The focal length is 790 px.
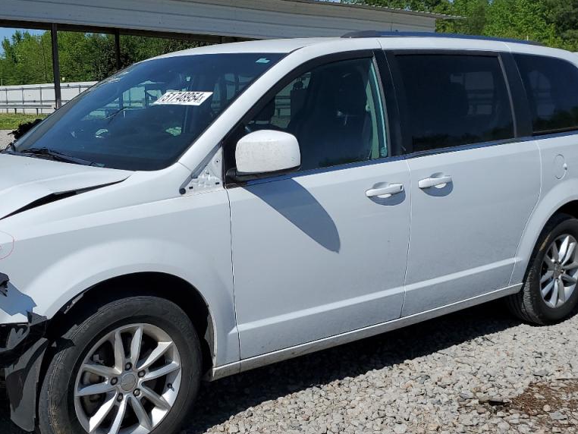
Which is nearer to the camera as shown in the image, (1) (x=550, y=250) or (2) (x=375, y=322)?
(2) (x=375, y=322)

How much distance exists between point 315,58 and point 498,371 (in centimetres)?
229

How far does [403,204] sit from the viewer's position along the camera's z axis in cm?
462

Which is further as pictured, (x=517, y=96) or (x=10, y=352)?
(x=517, y=96)

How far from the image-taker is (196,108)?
4.17 meters

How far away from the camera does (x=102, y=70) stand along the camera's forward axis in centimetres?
5682

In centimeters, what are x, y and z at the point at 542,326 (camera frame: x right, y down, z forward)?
(188, 82, 596)

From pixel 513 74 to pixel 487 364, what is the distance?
1.97 meters

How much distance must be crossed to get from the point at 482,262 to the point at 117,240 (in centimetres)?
265

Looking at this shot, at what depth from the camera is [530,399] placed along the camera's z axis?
4.64m

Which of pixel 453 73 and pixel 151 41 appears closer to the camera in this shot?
pixel 453 73

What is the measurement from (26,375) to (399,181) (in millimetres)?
2338

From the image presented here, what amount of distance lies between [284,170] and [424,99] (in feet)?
4.62

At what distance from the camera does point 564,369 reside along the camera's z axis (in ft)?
16.8

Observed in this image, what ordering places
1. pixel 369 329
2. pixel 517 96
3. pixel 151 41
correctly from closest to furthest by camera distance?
pixel 369 329 < pixel 517 96 < pixel 151 41

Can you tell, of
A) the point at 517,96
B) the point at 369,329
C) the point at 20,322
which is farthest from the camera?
the point at 517,96

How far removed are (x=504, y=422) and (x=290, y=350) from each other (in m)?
1.23

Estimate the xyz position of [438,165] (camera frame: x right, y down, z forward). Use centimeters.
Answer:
(89, -31, 484)

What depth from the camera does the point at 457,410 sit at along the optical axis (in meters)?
4.48

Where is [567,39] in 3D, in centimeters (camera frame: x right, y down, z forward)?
(2165, -1378, 6426)

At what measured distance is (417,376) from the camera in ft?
16.3

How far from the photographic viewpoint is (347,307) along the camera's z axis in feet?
14.6

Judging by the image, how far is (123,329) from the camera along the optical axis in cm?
361
